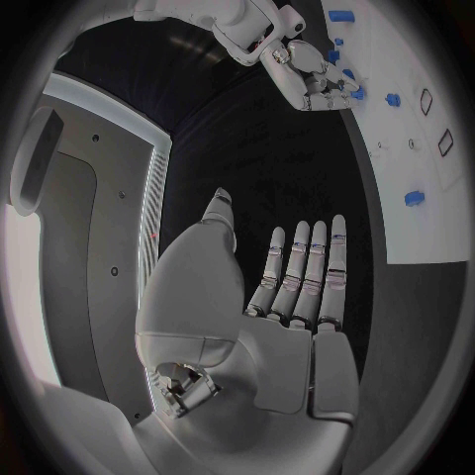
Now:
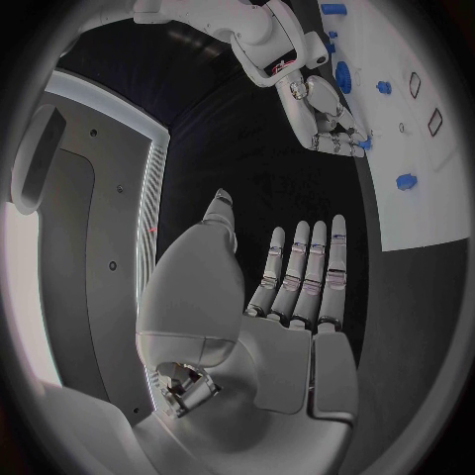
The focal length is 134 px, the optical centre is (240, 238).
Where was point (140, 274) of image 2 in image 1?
[141, 280]
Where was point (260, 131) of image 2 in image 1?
[262, 137]
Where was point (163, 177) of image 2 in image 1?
[165, 183]
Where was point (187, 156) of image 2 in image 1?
[189, 162]
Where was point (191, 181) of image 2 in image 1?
[193, 187]
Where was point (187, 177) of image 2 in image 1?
[189, 183]
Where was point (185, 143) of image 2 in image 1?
[187, 150]
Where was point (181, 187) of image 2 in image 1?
[183, 193]
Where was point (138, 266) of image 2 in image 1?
[140, 272]
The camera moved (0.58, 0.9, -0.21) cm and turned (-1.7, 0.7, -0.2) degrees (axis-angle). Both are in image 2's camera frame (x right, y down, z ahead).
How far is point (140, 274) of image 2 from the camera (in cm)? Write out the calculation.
Same point in image 1: (141, 280)
Lens distortion: too large to triangulate
Depth: about 106.7 cm
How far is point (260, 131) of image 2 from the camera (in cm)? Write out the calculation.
Same point in image 1: (262, 137)
Lens distortion: too large to triangulate
Depth: about 69.0 cm
